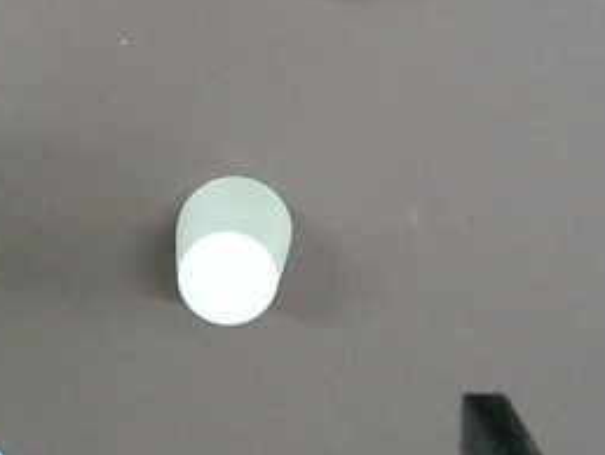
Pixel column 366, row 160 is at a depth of 58.7 centimeters.
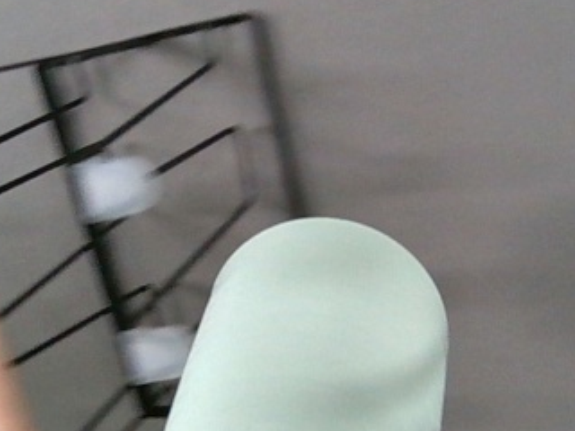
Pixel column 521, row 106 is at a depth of 33.3 centimeters.
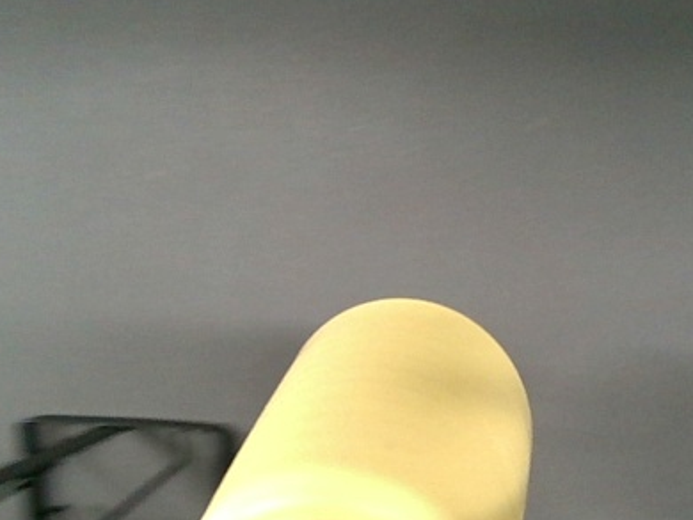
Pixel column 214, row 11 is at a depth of 36.1 centimeters.
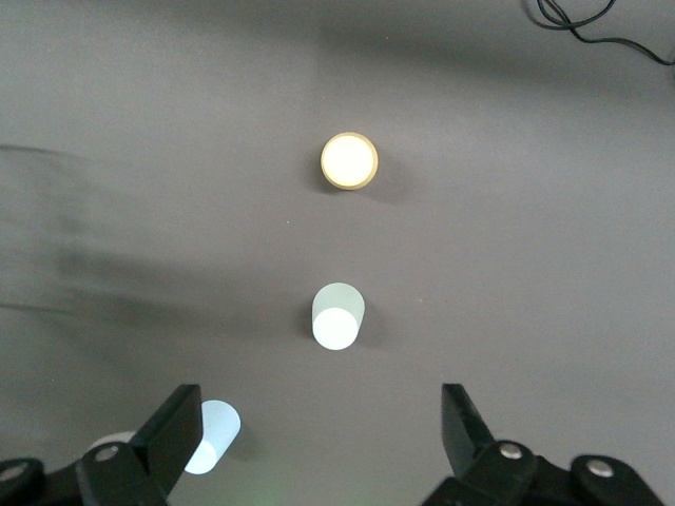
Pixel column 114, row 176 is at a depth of 56.6 centimeters.
